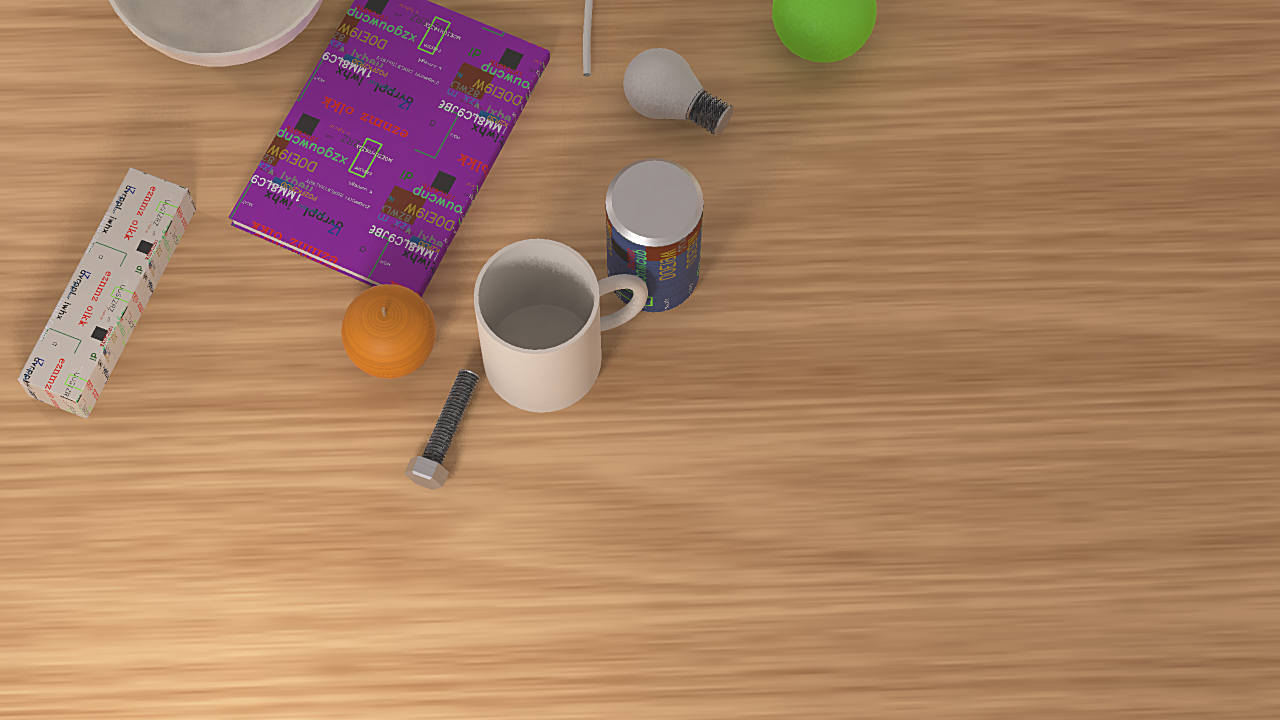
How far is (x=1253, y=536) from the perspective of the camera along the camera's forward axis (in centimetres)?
166.3

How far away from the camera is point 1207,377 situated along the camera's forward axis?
5.600 feet

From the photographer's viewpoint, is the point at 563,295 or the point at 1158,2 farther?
the point at 1158,2

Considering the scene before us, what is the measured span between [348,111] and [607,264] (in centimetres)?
23.0

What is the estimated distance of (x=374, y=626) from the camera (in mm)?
1638

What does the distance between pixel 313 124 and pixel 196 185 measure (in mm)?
96

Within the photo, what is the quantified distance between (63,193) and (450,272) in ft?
0.954

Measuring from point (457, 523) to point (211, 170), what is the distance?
33.0 cm

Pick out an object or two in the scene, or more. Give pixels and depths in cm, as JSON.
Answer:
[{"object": "bolt", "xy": [443, 434], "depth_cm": 167.0}, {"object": "box", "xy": [107, 293], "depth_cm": 169.1}]

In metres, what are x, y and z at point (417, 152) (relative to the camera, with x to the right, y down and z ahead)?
(-0.162, -0.151, 1.757)

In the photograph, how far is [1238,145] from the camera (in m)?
1.775

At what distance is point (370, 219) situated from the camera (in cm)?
173.7

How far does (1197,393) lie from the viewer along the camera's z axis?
170.2 centimetres

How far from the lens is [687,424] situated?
1693 mm

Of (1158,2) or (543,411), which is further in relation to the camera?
(1158,2)

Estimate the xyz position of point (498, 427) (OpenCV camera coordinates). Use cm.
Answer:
(-9.9, 4.7, 169.2)

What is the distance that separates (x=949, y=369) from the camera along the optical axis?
1709mm
